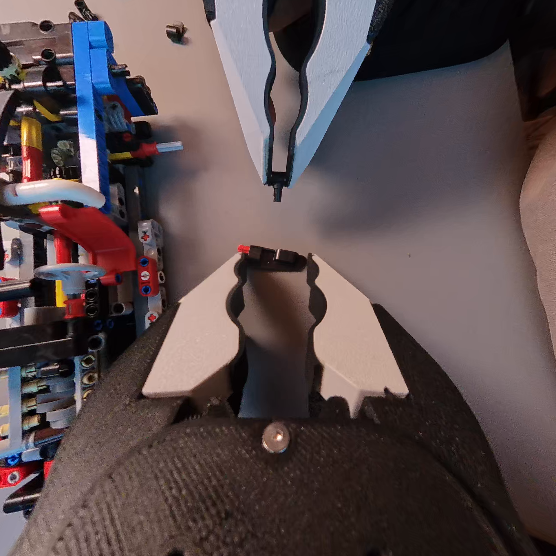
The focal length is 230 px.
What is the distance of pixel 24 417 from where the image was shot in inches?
4.32

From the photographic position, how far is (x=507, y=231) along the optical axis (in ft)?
0.532

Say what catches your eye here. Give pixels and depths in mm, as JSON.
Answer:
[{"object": "half-built car", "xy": [75, 210], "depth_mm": 103}, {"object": "small black pin", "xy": [277, 192], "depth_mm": 128}, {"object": "grey table", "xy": [421, 210], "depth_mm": 163}]

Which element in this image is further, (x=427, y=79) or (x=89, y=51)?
(x=427, y=79)

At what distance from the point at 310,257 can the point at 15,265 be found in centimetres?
17.6

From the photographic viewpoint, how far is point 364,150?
16.7 cm

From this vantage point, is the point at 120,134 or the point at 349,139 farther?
the point at 349,139

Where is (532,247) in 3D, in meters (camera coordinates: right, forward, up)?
(0.161, 0.148, 0.019)

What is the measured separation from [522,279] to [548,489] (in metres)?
0.128

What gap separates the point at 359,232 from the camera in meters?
0.160

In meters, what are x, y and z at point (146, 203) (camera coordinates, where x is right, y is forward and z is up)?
(-0.089, 0.158, 0.050)

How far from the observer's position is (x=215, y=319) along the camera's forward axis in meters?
0.086

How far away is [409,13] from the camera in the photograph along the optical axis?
0.156 meters

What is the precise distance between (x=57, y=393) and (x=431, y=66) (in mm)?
313

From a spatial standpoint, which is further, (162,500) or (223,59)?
(223,59)

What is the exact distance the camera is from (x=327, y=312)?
0.293 feet

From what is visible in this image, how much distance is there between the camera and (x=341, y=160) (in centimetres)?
16.6

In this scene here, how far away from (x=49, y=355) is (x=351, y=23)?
0.178m
